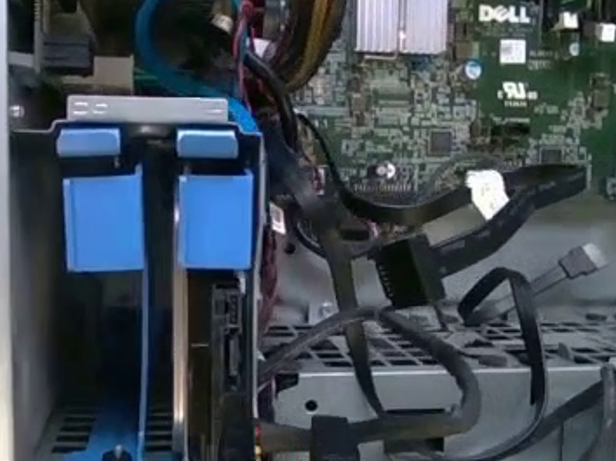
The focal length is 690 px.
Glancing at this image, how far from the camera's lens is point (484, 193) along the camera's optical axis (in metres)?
0.24

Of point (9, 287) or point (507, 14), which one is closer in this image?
point (9, 287)

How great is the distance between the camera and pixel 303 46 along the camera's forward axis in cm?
25.8

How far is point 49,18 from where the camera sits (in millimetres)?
202

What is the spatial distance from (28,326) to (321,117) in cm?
17.4

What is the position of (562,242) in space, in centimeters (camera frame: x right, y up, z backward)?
(13.2, -0.6, -37.4)

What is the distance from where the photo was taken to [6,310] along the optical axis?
17.2cm

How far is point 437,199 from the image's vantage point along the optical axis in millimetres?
227

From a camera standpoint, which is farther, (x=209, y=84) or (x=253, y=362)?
(x=209, y=84)

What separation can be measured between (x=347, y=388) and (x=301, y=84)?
4.64 inches

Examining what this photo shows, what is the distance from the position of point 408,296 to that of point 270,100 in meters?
0.13

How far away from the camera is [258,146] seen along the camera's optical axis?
0.19 m

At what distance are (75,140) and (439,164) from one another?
0.21 m

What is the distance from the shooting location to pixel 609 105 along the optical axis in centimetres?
36.2

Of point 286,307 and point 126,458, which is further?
point 286,307

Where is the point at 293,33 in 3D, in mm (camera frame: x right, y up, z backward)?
(-6, 74, -258)

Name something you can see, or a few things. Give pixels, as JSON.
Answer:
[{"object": "flat black cable", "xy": [402, 272]}, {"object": "black cables", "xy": [463, 388]}]

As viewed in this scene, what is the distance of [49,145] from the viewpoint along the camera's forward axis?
18.9 centimetres
